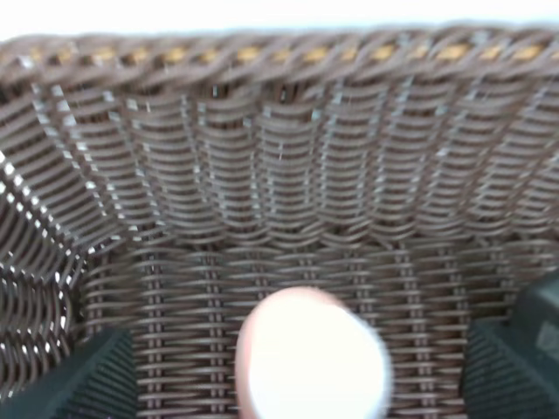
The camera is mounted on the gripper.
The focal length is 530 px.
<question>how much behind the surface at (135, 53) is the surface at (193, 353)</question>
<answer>Approximately 5.7 centimetres.</answer>
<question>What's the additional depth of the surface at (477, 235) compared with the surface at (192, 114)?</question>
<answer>Approximately 6.0 centimetres.</answer>
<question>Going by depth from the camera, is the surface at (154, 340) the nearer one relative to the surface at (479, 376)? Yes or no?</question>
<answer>No.</answer>
